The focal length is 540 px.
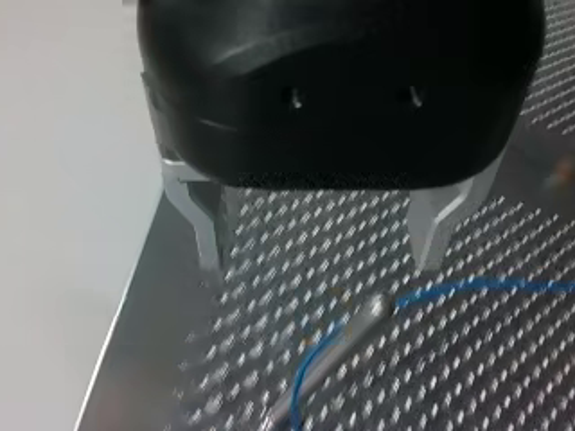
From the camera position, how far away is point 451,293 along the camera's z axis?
0.447 m

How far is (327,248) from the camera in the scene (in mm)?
433

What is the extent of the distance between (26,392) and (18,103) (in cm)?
25.7

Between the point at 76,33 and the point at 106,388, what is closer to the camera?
the point at 106,388

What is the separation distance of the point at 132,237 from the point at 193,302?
6.7cm

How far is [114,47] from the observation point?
536mm

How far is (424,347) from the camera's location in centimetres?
40.6

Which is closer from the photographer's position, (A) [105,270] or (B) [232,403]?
(B) [232,403]

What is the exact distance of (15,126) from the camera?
1.443ft

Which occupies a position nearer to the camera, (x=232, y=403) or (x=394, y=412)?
(x=232, y=403)

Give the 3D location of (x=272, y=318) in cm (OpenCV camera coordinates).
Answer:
(-1.1, 7.3, 38.1)

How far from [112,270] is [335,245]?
17.2 cm

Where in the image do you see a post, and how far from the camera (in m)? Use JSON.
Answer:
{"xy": [367, 320], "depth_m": 0.228}

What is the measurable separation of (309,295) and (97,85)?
276 mm

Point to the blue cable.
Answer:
[504,286]

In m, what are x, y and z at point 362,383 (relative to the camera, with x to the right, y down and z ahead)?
(0.051, 0.115, 0.373)

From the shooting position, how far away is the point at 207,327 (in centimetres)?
36.2

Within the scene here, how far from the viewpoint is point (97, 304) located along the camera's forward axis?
0.350 meters

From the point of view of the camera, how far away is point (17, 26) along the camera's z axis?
1.682ft
